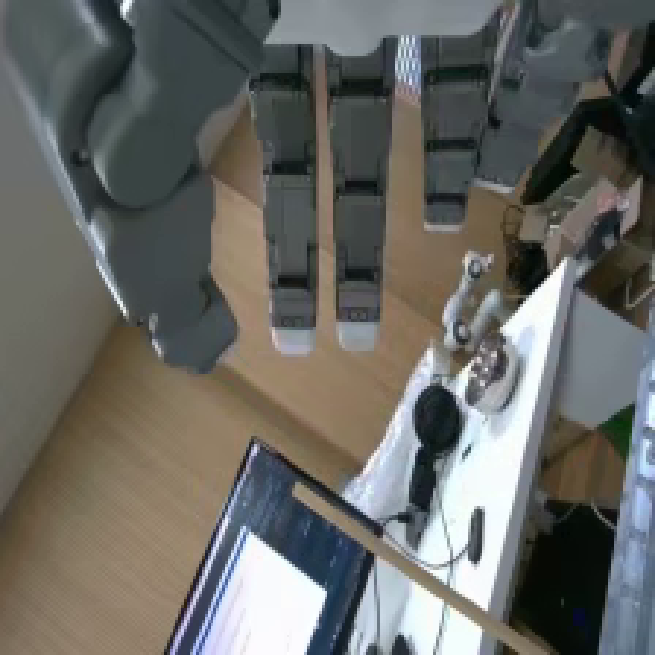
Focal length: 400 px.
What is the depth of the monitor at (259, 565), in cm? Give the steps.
Real size ~ 32.2 cm
Edges: (208, 544), (354, 605)
Size in pixels = sqrt((354 - 208)**2 + (605 - 544)**2) = 158 px
Distance = focal length * real size / size in pixels = 400 * 32.2 / 158 = 81.5 cm
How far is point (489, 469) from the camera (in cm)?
63.0
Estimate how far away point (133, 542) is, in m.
2.314
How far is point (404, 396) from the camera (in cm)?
104.2
